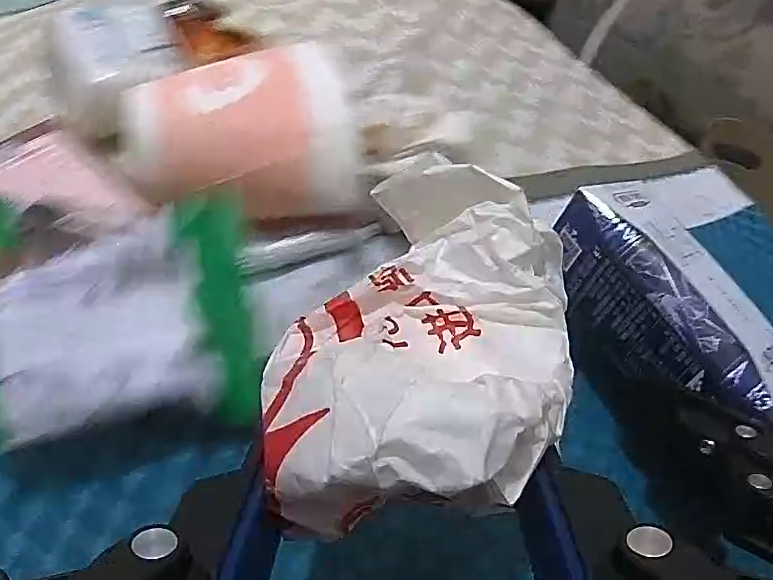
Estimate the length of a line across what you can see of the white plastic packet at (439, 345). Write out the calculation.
Actual size ≈ 5.4 cm
Opposite edges: (268, 362), (566, 334)
Size in pixels = √((566 - 268)² + (362 - 334)²) = 299 px
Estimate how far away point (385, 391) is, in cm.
9.6
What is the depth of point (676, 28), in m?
0.559
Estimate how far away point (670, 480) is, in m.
0.212
